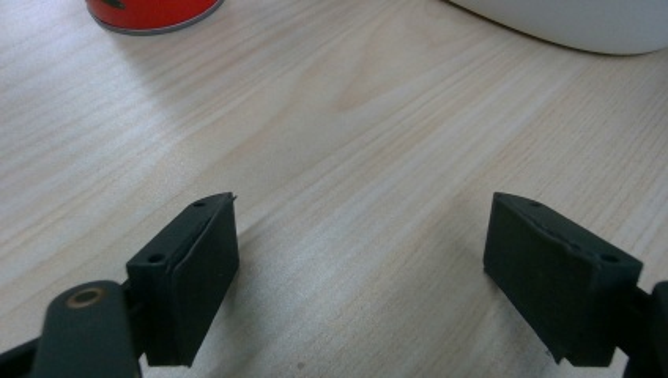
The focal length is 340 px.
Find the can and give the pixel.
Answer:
(152, 14)

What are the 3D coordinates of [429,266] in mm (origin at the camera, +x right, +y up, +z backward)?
(30, -24, -106)

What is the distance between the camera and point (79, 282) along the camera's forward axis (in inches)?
4.05

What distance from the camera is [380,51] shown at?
0.153m

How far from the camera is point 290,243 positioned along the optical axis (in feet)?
0.359

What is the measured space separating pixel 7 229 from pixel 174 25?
4.12 inches

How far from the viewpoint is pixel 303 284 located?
0.339ft

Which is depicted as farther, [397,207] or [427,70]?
[427,70]

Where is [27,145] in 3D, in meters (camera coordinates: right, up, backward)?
(-0.115, 0.016, -0.127)

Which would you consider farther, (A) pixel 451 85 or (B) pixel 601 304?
(A) pixel 451 85

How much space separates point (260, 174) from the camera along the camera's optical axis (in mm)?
122

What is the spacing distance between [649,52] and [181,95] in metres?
0.208

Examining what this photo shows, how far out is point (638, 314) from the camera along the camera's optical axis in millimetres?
59

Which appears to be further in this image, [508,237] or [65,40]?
[65,40]

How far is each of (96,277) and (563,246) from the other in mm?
124

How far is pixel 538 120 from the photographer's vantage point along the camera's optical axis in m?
0.135

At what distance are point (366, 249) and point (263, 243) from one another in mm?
33

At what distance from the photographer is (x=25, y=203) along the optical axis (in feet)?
0.378
